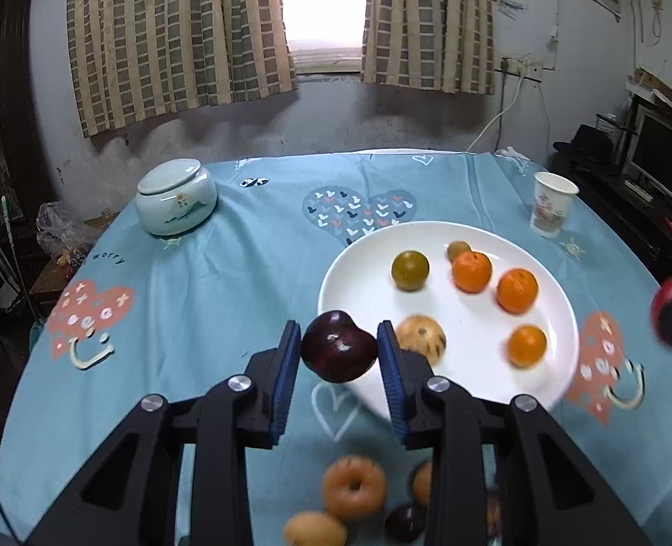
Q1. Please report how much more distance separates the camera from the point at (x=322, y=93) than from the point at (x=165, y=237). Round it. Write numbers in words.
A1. Forty-seven centimetres

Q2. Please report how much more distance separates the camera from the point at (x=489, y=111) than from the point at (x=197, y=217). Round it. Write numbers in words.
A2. Fifty-one centimetres

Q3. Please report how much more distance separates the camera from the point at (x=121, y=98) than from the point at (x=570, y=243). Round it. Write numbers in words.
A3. Thirty-four centimetres

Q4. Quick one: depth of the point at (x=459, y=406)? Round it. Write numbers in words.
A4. Seven centimetres

